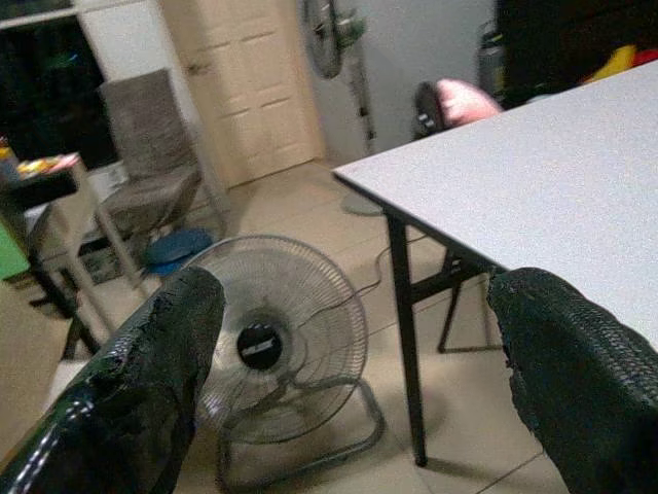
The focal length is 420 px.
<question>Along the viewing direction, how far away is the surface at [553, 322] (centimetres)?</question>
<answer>7.4 cm</answer>
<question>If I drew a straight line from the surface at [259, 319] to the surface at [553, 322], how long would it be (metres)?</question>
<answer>0.790 m</answer>
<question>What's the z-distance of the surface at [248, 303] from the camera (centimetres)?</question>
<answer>89.1 cm</answer>
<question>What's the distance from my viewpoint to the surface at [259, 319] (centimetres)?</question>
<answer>83.2 cm</answer>
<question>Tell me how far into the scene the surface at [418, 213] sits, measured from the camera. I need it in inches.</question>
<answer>16.6 in</answer>
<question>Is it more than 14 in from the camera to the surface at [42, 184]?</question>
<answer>yes</answer>
